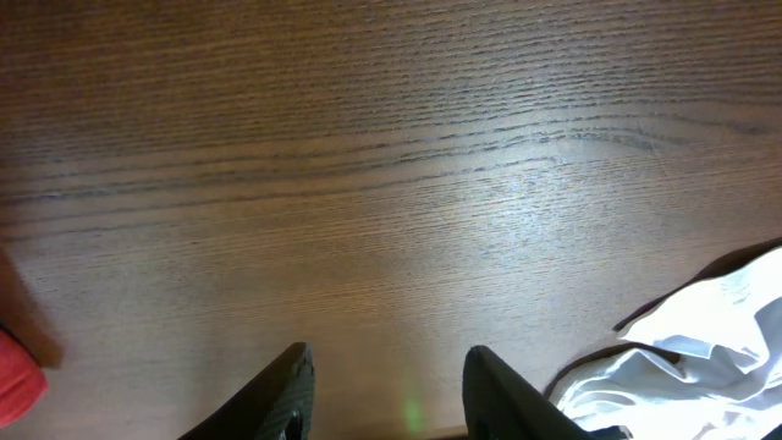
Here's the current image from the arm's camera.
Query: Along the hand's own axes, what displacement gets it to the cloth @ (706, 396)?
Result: right 23.6 centimeters, down 17.0 centimeters, forward 14.0 centimeters
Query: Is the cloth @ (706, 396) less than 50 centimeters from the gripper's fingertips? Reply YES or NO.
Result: YES
